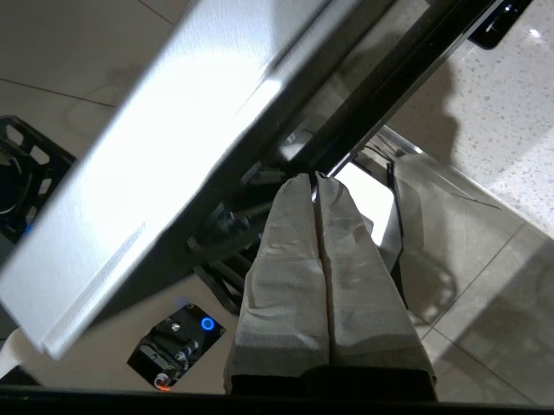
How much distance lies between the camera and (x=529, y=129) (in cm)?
30.9

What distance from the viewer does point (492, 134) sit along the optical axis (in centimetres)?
31.7

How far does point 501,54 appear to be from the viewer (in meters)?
0.309

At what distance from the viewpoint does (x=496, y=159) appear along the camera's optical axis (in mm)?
318

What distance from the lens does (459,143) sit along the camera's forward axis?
0.326 meters

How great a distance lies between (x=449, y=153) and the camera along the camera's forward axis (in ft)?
1.080

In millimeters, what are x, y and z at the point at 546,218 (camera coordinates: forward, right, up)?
(312, 226, -9)

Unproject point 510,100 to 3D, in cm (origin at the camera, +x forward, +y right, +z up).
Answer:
(31.0, 19.5, 9.0)

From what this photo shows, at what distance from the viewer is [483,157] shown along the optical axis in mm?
321

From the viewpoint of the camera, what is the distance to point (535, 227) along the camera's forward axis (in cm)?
31.5

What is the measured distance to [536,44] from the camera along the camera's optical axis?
30.1 centimetres

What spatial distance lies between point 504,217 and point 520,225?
15 millimetres

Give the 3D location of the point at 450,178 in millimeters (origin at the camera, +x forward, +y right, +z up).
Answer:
(334, 155, 26)
